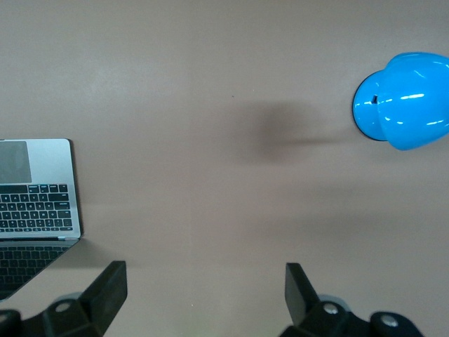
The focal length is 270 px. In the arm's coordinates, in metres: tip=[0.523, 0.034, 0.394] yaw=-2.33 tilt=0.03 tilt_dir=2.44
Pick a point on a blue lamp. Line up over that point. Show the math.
Blue lamp: at (401, 102)
Where the gripper would land: (218, 170)
Error right in the image ≈ 0.217 m
Error up in the image ≈ 0.113 m
Image right, in the arm's axes = (cos(yaw), sin(yaw)) = (cos(-2.33), sin(-2.33)) = (-0.688, -0.725)
Image up, in the arm's axes = (-sin(yaw), cos(yaw)) = (0.725, -0.688)
Move = error right × image right + error up × image up = 0.217 × (-0.688, -0.725) + 0.113 × (0.725, -0.688) = (-0.067, -0.235) m
New position = tip + move = (0.523, 0.034) + (-0.067, -0.235) = (0.456, -0.201) m
Distance to move = √((-0.067)² + (-0.235)²) = 0.244 m
Lined up already (within 0.02 m)? 0.244 ≥ 0.02, so no
